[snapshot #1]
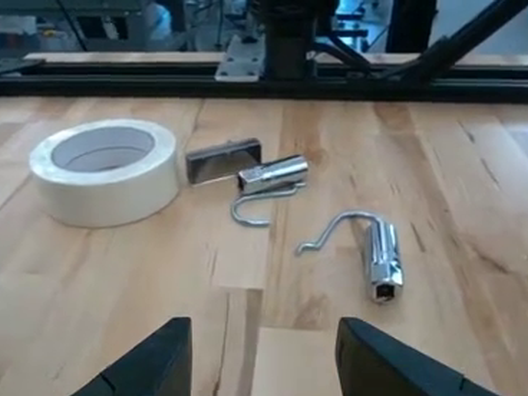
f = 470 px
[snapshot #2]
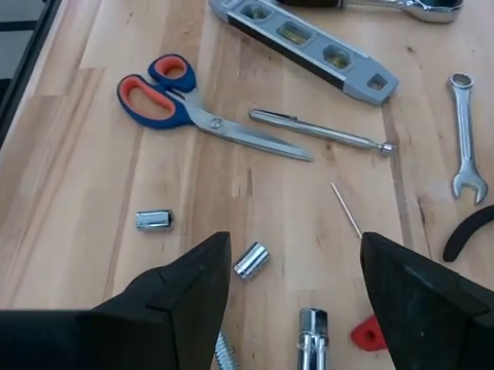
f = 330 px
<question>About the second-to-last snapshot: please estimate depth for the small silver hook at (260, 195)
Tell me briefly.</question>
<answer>The small silver hook at (260, 195) lies at roughly 0.37 meters from the camera.</answer>
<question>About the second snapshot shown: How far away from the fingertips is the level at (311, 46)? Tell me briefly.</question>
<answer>Measured at the fingertips, my distance to the level at (311, 46) is 0.27 meters.</answer>
